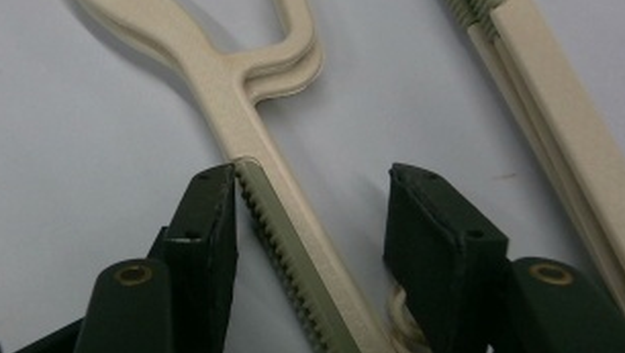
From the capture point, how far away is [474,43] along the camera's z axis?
0.423ft

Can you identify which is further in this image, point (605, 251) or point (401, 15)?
point (401, 15)

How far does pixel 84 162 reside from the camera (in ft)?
0.37

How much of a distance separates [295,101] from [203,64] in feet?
0.10

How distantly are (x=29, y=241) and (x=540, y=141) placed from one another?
129mm

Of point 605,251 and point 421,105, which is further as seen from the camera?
point 421,105

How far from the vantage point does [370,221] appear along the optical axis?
0.11 meters

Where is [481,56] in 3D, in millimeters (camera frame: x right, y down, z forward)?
(47, -34, 128)

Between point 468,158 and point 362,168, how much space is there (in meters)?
0.03

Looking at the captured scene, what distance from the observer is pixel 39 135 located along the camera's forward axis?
11.4 cm

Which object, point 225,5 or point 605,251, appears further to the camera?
point 225,5

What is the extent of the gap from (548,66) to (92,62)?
12.3 centimetres

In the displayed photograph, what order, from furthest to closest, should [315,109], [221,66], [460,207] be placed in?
[315,109], [221,66], [460,207]

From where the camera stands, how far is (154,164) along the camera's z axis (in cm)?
11.3

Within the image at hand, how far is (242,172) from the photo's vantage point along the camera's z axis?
92mm

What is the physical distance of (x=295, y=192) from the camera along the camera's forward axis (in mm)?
91

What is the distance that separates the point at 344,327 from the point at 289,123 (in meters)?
0.05

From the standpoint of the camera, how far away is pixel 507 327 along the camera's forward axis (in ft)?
0.22

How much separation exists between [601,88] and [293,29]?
0.09 meters

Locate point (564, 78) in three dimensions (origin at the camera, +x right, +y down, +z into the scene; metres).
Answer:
(0.062, -0.024, 0.115)

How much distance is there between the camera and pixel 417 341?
8.6 cm

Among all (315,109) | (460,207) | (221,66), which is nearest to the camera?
(460,207)

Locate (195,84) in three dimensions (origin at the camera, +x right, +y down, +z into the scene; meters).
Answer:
(-0.026, -0.021, 0.097)
